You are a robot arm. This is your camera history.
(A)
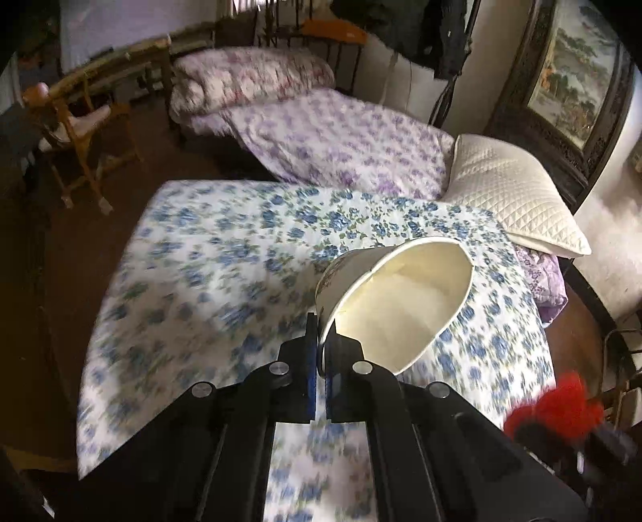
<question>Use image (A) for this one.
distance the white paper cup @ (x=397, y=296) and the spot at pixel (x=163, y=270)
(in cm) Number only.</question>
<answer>20.2</answer>
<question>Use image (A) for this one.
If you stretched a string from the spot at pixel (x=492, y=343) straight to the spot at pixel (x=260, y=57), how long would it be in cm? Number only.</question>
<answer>141.2</answer>
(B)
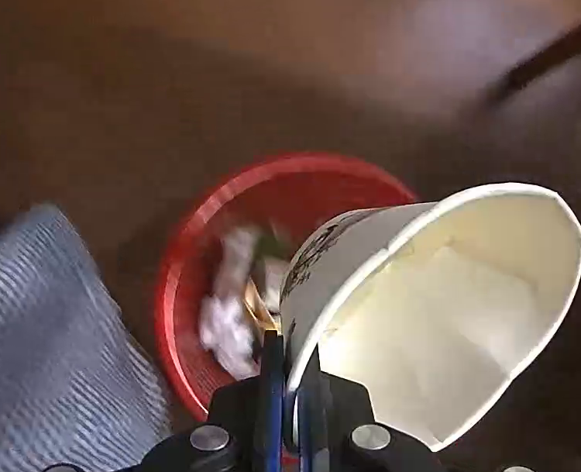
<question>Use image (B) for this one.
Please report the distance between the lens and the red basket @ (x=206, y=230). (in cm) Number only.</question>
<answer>32.0</answer>
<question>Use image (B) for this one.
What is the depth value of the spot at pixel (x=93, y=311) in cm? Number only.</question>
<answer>28.4</answer>
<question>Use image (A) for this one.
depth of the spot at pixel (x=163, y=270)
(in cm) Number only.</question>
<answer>19.8</answer>
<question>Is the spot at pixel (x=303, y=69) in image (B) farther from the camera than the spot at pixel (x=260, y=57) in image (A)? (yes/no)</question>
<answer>no</answer>
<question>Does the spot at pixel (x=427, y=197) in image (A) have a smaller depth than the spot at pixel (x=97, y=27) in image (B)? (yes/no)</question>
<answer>no</answer>
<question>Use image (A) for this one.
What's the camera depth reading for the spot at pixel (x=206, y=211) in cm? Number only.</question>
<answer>24.6</answer>
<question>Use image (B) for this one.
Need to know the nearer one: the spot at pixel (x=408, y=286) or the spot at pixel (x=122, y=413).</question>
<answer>spot at pixel (x=408, y=286)</answer>
